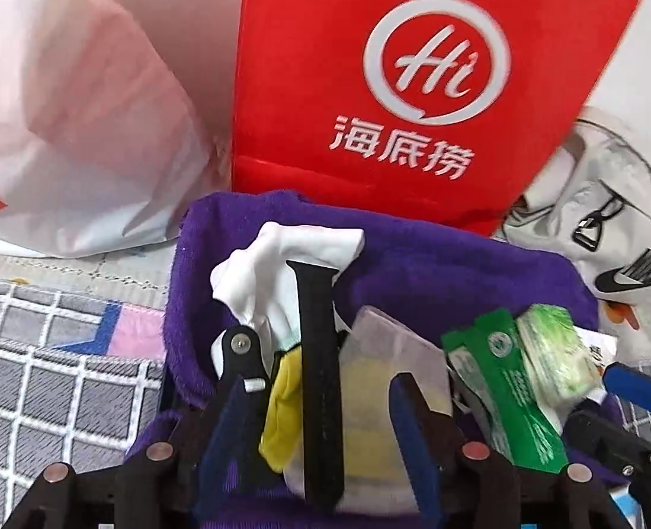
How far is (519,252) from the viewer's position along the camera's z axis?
0.29 m

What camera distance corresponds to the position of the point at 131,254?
0.24m

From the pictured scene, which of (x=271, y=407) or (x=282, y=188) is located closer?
(x=271, y=407)

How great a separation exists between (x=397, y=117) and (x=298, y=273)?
0.11 meters

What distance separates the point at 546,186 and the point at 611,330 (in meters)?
0.20

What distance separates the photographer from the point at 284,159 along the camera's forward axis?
0.805 ft

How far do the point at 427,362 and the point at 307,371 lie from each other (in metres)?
0.07

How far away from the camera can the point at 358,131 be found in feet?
0.73

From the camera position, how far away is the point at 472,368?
0.695ft

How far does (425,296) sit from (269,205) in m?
0.13

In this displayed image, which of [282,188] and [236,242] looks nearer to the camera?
[236,242]

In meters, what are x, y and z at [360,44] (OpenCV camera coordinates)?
(0.020, -0.122, 0.174)

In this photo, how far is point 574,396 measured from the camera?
195 millimetres

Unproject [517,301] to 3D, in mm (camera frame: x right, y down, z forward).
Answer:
(169, 30, 288)

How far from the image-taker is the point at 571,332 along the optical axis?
0.23 m

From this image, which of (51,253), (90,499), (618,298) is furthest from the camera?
(618,298)

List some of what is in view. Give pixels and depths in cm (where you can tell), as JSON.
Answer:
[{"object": "black strap", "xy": [317, 381], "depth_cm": 17.2}, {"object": "mesh pouch", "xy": [382, 387]}]

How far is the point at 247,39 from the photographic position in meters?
0.17
